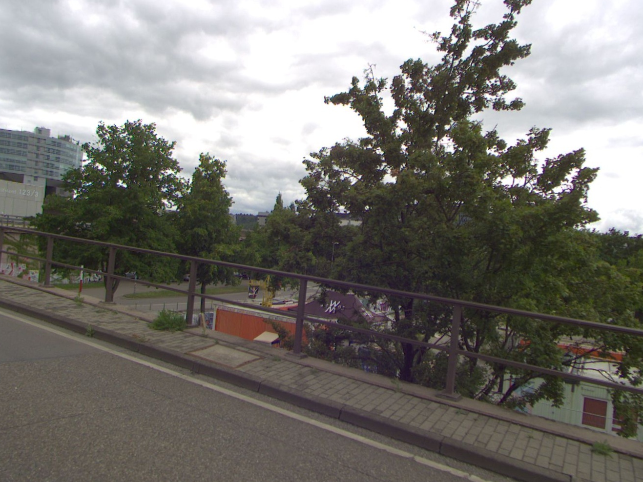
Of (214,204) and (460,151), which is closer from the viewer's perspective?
(460,151)

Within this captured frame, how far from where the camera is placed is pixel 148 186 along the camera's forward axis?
30.6 meters

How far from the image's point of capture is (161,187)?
33.8 m

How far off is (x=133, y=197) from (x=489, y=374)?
2462 centimetres

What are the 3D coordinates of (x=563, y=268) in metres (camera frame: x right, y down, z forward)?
(3.31, 0.36, 6.57)

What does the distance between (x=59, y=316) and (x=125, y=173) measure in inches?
963

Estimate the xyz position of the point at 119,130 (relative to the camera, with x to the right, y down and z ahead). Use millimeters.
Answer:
(-13669, -7156, 32879)

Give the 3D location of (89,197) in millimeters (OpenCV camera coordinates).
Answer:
(-14278, -2569, 29807)

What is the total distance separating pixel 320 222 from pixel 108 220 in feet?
69.8

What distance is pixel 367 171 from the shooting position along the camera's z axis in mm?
9058

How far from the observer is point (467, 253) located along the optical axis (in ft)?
20.4

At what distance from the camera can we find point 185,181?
33.4m

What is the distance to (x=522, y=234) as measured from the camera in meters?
5.38

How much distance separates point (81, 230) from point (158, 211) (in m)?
4.94

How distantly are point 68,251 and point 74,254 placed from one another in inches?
41.0

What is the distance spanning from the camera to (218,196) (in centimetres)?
3697

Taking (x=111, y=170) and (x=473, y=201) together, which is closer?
(x=473, y=201)

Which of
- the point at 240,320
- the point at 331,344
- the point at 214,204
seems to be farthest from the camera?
the point at 214,204

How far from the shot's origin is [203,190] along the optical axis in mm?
37213

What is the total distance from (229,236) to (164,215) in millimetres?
6763

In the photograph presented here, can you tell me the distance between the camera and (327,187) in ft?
31.5

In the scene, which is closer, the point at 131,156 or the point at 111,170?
the point at 131,156

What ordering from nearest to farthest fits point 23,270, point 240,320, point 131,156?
1. point 240,320
2. point 131,156
3. point 23,270
